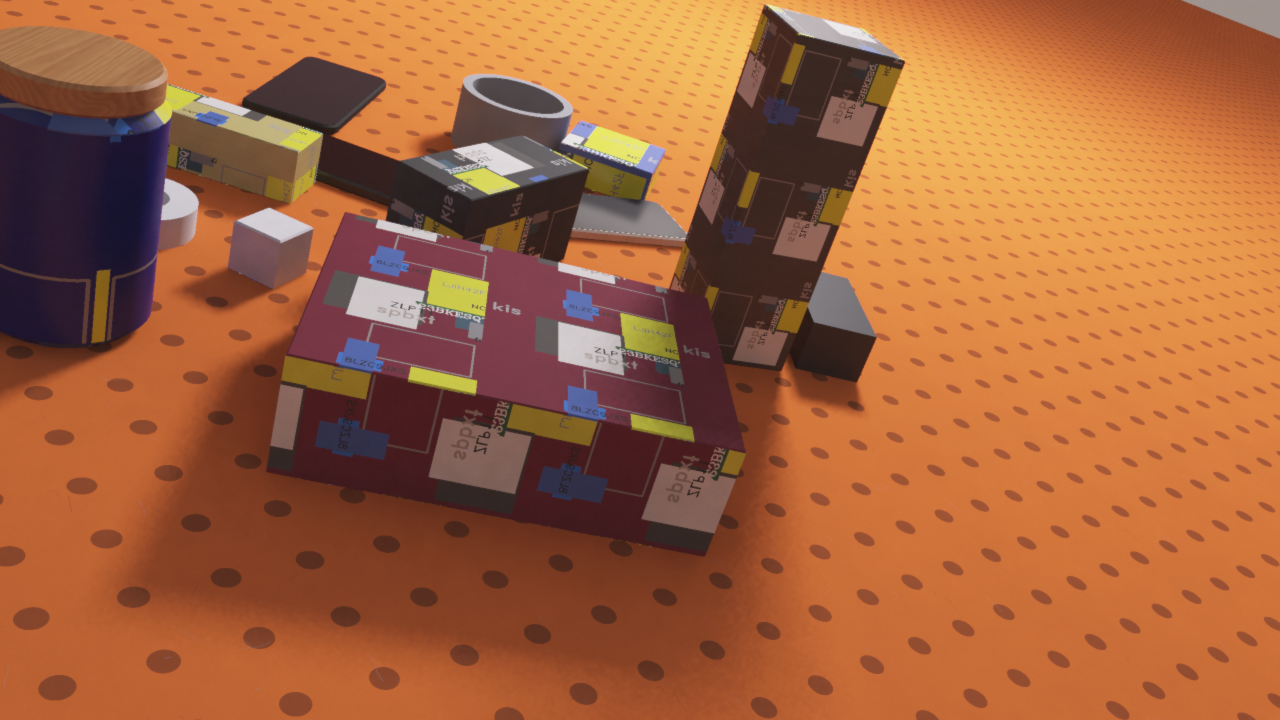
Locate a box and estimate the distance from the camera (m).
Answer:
[783, 178], 0.684 m

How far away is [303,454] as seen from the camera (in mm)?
518

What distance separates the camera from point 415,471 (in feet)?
1.725

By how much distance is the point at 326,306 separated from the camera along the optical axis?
0.536 meters

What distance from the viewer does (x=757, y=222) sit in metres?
0.695

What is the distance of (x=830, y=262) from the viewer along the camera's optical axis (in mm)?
960

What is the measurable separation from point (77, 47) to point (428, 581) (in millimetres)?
292

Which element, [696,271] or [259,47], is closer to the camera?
[696,271]

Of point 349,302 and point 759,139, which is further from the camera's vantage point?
point 759,139

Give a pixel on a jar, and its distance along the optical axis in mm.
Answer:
[79,184], 514 mm

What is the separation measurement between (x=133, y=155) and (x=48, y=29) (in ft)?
0.259

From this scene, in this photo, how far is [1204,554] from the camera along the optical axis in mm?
709

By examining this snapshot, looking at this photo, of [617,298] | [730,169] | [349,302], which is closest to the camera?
[349,302]

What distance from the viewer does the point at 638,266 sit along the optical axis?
2.755ft

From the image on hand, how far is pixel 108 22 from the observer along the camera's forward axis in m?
0.960

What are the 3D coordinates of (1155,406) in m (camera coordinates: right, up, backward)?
(0.395, -0.036, -0.892)

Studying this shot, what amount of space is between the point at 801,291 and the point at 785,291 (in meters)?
0.011

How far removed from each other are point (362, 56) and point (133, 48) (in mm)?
540

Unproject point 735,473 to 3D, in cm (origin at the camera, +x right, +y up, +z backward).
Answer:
(4.4, -5.2, -53.7)
